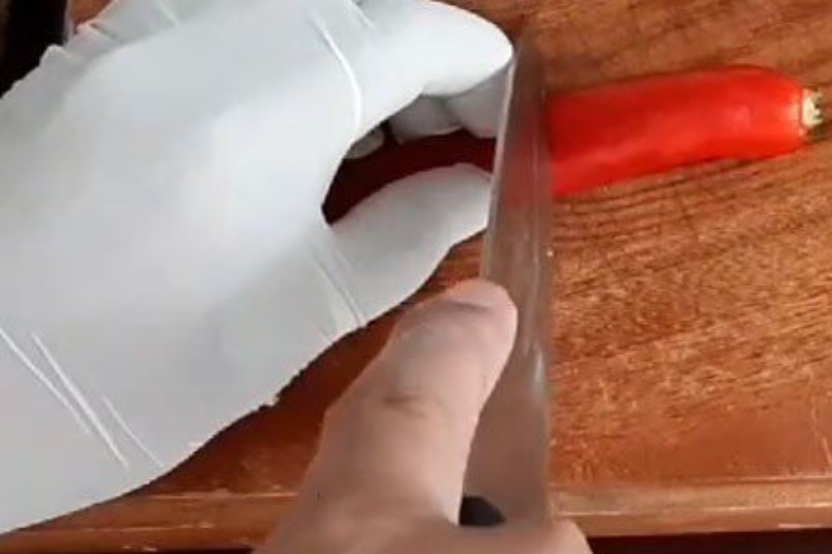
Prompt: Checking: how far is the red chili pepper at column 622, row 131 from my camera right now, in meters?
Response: about 0.635 meters

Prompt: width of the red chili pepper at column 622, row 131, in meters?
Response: about 0.022 meters

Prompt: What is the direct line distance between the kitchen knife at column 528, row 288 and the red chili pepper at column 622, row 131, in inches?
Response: about 1.9 inches

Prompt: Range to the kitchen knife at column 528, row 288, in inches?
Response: about 23.9 inches

